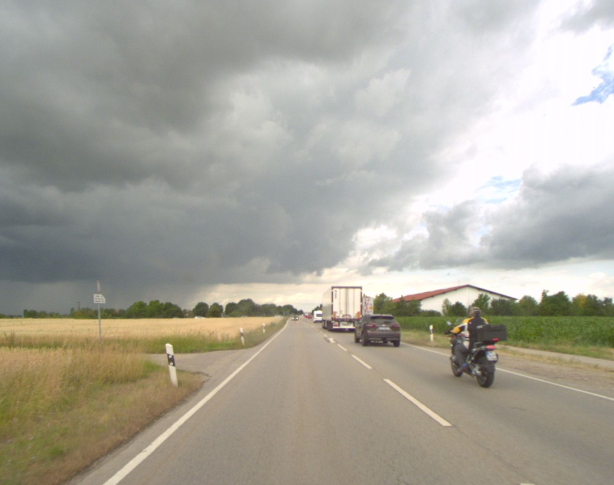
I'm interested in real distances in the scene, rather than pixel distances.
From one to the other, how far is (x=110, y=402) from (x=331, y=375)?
219 inches

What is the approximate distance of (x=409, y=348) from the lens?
19580 mm

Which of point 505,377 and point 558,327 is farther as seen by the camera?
point 558,327

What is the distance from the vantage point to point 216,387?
361 inches

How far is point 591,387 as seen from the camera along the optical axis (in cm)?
911

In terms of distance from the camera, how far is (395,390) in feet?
27.5

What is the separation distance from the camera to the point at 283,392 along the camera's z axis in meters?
8.66

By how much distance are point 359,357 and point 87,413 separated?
1015cm

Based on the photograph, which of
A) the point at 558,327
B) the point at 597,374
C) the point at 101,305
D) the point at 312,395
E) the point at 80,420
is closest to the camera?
the point at 80,420

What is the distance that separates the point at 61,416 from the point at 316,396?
4573mm

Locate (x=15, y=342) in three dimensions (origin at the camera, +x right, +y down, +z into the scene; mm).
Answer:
(-13551, 4556, 18252)

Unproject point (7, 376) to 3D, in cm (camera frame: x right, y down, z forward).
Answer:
(-616, 269, 793)

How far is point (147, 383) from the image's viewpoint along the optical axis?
946 cm

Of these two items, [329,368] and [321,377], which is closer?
[321,377]

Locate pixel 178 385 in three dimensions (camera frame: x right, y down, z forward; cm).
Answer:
(-291, 317, 876)

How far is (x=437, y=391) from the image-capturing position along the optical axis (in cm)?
835

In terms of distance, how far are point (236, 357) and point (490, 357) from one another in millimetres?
10817

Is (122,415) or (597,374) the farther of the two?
(597,374)

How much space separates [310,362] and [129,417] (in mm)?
8418

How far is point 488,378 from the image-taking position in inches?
302

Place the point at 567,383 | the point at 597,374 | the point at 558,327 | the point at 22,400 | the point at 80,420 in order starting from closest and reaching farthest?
the point at 80,420 → the point at 22,400 → the point at 567,383 → the point at 597,374 → the point at 558,327

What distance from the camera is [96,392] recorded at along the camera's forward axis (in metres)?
8.03

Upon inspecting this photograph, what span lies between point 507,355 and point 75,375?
29.0ft
